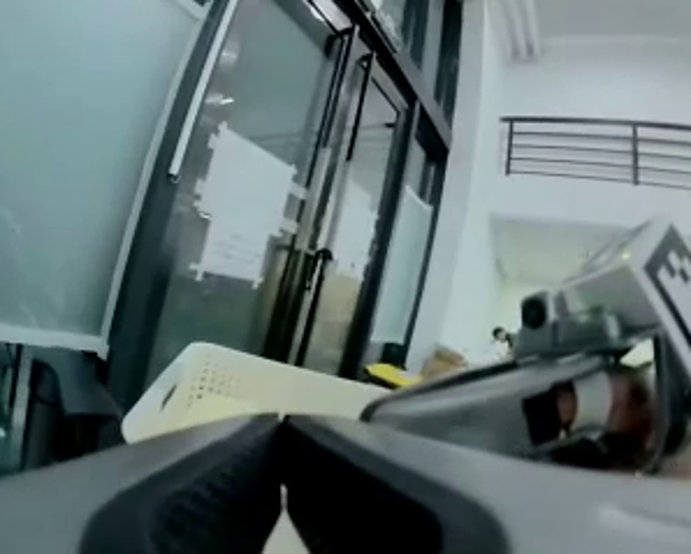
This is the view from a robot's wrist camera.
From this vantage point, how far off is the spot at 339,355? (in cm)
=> The spot at 339,355 has a depth from the camera of 229.2cm.
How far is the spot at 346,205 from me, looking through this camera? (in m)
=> Seen from the camera, the spot at 346,205 lies at a depth of 1.984m.
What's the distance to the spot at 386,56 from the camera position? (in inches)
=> Along the camera's viewing axis, the spot at 386,56 is 80.0in out.
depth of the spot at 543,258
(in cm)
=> Seen from the camera, the spot at 543,258 lies at a depth of 481.8cm.
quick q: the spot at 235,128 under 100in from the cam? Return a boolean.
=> True
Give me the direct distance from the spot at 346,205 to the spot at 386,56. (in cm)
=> The 3D distance between the spot at 346,205 and the spot at 386,56 comes to 104.5cm.
